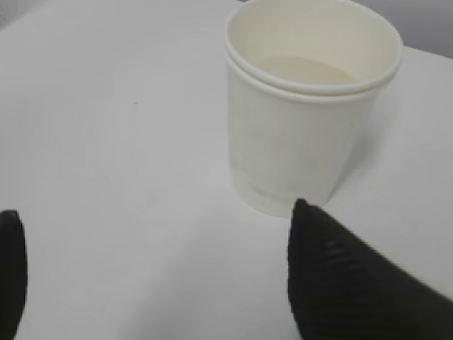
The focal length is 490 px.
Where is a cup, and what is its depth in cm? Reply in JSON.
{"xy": [311, 57], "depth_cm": 24.8}
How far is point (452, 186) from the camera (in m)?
0.263
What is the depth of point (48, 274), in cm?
22.7
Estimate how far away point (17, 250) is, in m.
0.112
